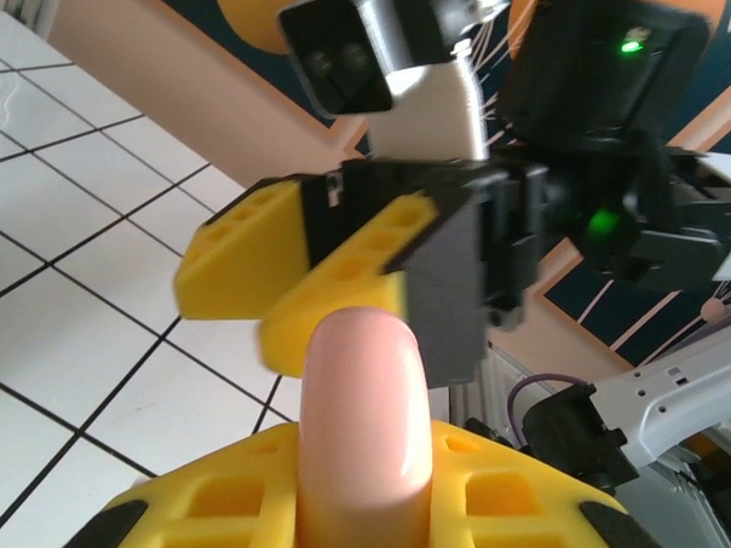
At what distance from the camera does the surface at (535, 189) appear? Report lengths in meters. 0.155 m.
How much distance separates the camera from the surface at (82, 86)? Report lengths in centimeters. 55.3 cm.
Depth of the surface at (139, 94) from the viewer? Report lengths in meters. 0.656 m.
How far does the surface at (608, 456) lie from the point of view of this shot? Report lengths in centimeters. 38.5 cm.
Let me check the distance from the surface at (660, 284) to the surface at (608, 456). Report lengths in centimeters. 20.9 cm.
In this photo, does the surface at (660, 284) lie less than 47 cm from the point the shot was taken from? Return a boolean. True
